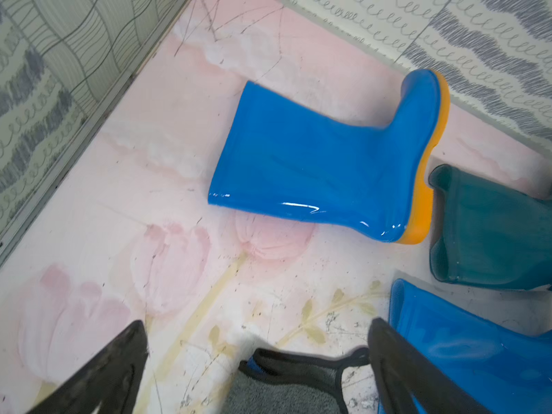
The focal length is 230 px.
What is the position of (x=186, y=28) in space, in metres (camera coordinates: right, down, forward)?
(-0.138, -0.258, 0.341)

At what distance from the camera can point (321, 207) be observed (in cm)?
29.0

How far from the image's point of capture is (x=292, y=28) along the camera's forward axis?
389 mm

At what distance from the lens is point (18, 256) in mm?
232

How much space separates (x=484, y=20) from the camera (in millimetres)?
354

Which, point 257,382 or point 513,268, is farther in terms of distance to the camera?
point 513,268

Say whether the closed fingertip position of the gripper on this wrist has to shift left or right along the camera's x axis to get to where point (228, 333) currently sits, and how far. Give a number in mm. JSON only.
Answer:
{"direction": "left", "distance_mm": 48}

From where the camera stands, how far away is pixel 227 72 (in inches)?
13.40

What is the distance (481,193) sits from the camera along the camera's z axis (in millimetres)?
358

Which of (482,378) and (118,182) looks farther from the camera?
(482,378)

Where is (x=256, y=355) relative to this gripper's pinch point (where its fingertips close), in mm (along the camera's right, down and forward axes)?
(-15, 105, 164)

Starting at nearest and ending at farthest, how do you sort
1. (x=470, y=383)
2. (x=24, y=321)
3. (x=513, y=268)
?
(x=24, y=321)
(x=470, y=383)
(x=513, y=268)

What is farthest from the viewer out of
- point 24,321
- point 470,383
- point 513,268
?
point 513,268

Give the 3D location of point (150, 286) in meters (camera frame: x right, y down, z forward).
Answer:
(-0.144, 0.085, 0.257)

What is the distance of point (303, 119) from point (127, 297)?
0.300 metres

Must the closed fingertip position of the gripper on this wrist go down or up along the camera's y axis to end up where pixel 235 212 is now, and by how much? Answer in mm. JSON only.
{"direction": "up", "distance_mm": 42}

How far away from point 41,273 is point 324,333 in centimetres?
32.9

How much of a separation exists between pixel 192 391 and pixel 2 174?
0.301 metres

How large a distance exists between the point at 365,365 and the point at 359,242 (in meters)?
0.142

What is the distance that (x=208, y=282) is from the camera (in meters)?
0.273

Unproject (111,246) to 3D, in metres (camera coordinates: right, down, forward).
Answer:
(-0.192, 0.043, 0.255)

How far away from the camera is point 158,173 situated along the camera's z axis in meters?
0.285

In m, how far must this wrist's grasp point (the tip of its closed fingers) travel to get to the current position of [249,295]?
0.194

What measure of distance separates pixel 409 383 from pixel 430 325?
11.22 inches

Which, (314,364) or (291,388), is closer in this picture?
(291,388)

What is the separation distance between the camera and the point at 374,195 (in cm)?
29.3

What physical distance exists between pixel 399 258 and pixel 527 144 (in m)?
0.355
